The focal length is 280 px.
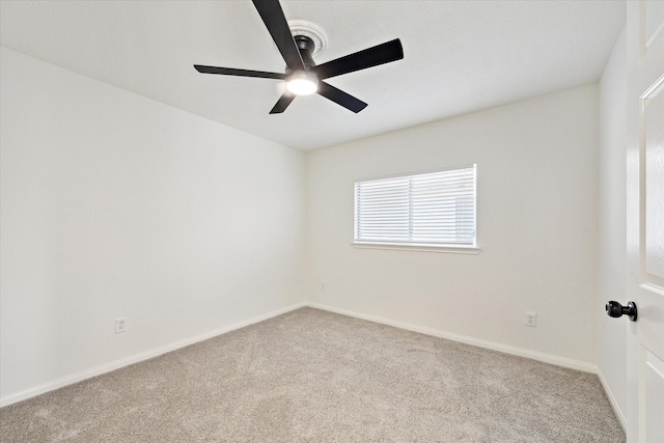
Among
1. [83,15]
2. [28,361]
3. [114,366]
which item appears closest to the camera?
[83,15]

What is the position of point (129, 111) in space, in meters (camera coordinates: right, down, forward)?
(-1.81, -0.98, 2.52)

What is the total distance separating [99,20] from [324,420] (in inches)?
109

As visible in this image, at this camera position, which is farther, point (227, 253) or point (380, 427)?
point (227, 253)

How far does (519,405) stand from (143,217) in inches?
132

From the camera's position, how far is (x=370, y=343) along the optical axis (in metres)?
2.92

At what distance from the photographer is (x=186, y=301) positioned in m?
2.93

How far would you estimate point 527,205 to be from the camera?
2.63 metres

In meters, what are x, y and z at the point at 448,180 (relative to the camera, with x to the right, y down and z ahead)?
(1.29, -0.46, 3.12)

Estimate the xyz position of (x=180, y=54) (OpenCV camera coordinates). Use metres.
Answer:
(-1.06, -1.17, 1.98)

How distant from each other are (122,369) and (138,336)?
0.90ft

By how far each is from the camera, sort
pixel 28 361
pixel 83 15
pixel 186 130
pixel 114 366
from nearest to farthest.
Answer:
pixel 83 15 < pixel 28 361 < pixel 114 366 < pixel 186 130

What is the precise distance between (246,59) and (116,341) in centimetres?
254

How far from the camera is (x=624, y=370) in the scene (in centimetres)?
174

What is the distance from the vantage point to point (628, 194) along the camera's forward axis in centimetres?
98

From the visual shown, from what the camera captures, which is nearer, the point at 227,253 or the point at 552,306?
the point at 552,306

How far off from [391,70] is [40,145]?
2.64 metres

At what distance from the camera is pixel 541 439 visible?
1608mm

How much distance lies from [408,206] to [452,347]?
62.4 inches

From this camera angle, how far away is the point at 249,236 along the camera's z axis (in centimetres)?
359

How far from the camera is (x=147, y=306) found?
2.64 metres

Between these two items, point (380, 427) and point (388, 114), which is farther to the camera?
point (388, 114)

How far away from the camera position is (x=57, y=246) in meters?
2.13
